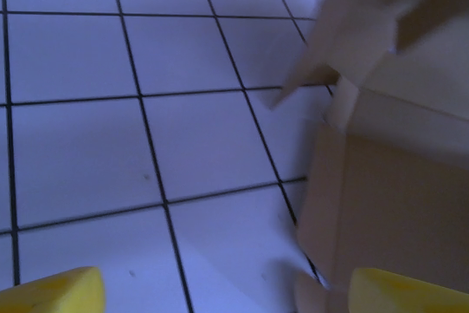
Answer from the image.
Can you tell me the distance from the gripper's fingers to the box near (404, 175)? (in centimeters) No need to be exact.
28

